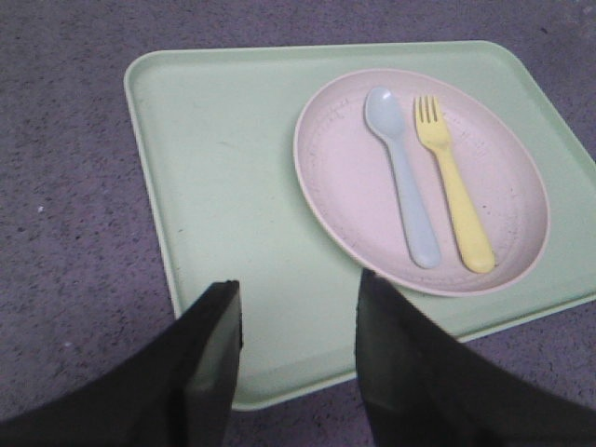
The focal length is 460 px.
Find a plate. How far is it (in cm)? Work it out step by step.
Pixel: (340, 160)
Edge pixels: (324, 86), (518, 281)
Apparent size = √((518 - 324)² + (281 - 86)²) = 275 px
True size ≈ 19.5 cm
Depth = focal length × true size / apparent size = 460 × 19.5 / 275 = 32.6 cm
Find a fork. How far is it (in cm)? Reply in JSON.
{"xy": [472, 241], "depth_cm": 32.8}
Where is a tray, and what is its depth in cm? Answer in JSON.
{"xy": [214, 112], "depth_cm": 34.7}
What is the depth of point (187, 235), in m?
0.29
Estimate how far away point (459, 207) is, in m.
0.34
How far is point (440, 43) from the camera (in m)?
0.44
